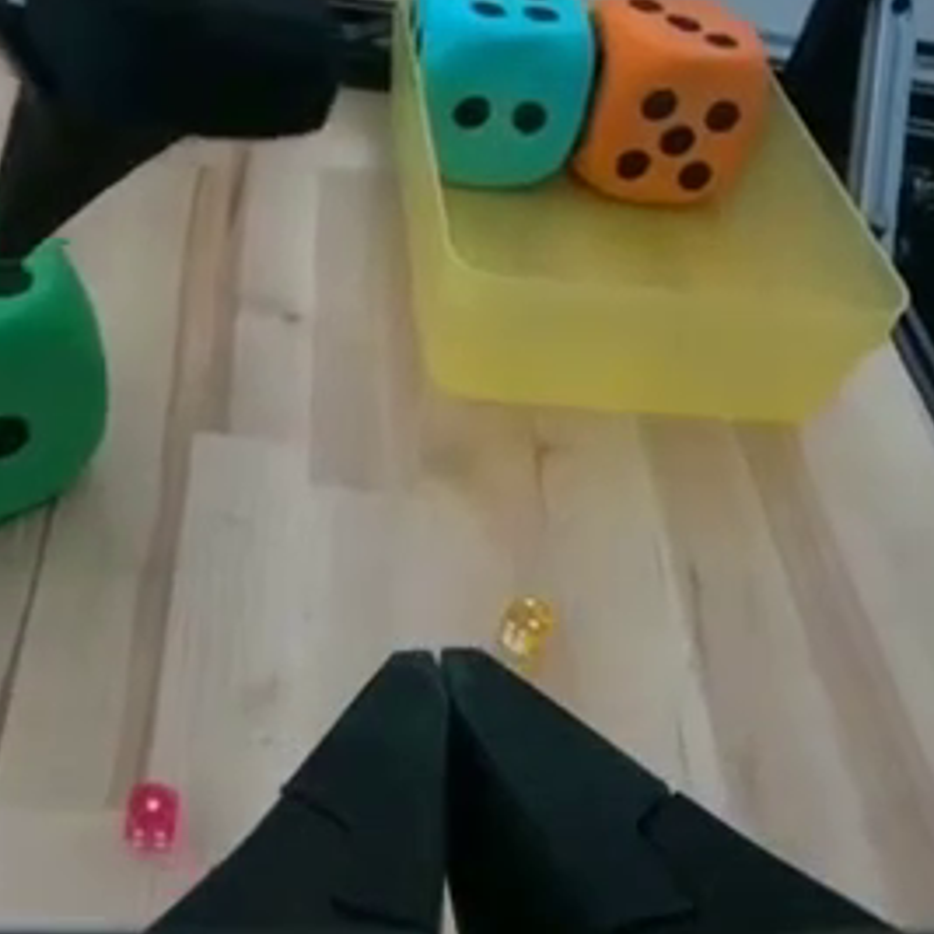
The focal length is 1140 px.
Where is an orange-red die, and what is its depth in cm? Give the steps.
Location: (683, 92)
Edge pixels: (595, 89), (769, 112)
Size in pixels = √((769 − 595)² + (112 − 89)²) = 176 px
Physical size ≈ 8.6 cm
Distance = focal length × physical size ÷ size in pixels = 1140 × 8.6 ÷ 176 = 55.7 cm
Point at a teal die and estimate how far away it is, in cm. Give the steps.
Location: (505, 26)
Edge pixels: (425, 76), (592, 76)
Size in pixels = 592 − 425 = 167 px
Physical size ≈ 7.9 cm
Distance = focal length × physical size ÷ size in pixels = 1140 × 7.9 ÷ 167 = 53.9 cm
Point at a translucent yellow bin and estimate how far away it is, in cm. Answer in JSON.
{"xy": [596, 306], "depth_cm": 42.0}
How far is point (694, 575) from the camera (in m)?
0.41
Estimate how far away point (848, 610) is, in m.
0.41
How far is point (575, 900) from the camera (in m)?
0.07
